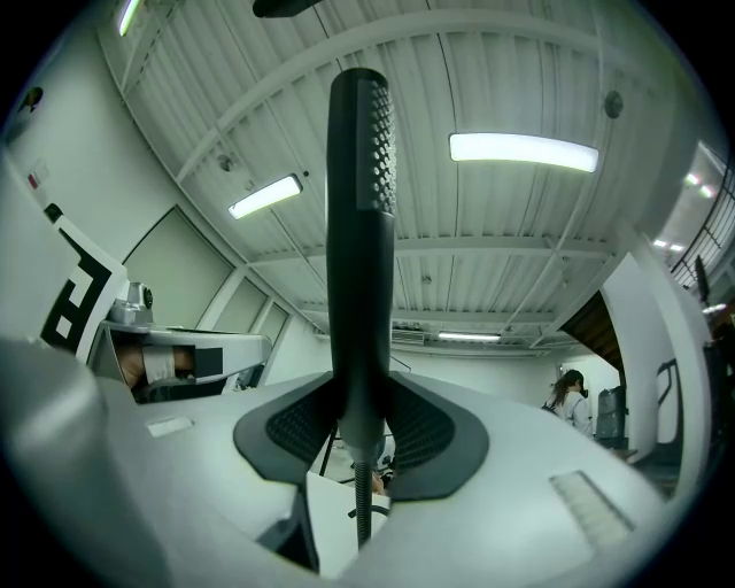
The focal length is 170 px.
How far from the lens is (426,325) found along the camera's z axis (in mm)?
3602

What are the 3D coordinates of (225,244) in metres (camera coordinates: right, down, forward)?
(-2.525, -0.805, 2.601)

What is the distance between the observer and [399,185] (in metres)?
1.469

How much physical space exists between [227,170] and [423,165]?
183.4 cm

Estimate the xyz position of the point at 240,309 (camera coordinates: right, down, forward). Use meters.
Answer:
(-2.491, 0.421, 3.031)

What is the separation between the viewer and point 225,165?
1.186 metres

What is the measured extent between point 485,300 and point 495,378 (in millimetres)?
2241

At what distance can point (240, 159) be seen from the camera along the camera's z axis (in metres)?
1.437

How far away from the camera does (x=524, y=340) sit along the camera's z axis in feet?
9.984

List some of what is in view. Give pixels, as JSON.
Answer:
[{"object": "hose", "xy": [364, 507]}]

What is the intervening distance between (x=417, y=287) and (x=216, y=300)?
3.410 metres

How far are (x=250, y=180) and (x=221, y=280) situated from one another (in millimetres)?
2178

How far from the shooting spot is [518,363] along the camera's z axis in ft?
10.196

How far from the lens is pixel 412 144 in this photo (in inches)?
44.65

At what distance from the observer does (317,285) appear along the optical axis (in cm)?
332.8

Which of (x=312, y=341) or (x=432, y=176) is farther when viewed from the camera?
(x=312, y=341)

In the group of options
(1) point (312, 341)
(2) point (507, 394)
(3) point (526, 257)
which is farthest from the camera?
(1) point (312, 341)

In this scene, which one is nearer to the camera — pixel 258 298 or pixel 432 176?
pixel 432 176
